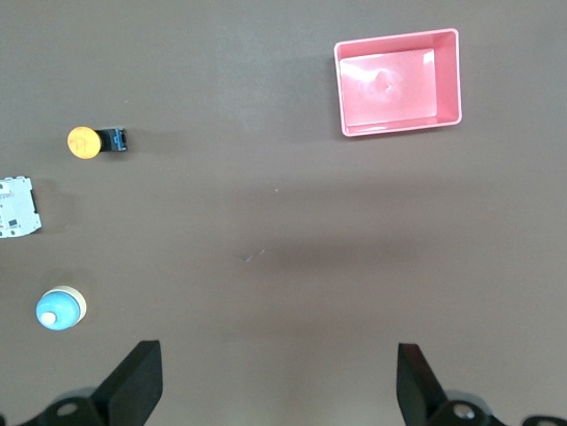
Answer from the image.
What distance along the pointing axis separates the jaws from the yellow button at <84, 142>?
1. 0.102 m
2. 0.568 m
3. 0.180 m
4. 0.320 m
4
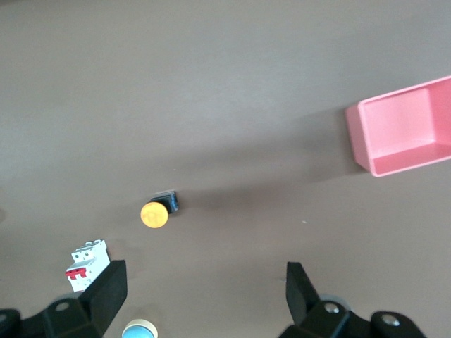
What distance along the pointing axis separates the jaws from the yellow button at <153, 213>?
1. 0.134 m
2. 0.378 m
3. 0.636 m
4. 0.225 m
4
